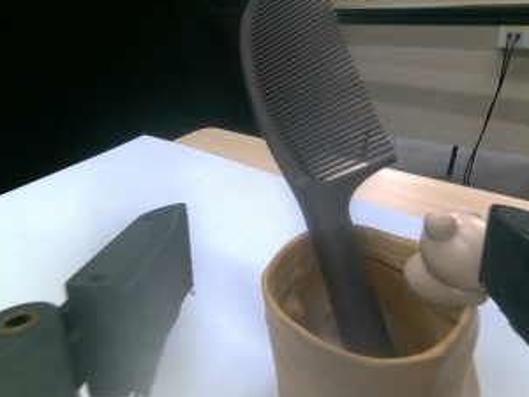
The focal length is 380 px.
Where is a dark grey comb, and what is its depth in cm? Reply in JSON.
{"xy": [328, 143], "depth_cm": 15.9}
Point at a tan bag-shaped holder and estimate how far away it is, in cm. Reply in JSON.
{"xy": [334, 382], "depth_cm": 12.0}
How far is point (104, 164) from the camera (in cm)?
44.1
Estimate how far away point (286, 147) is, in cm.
16.2
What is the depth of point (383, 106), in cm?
148.4
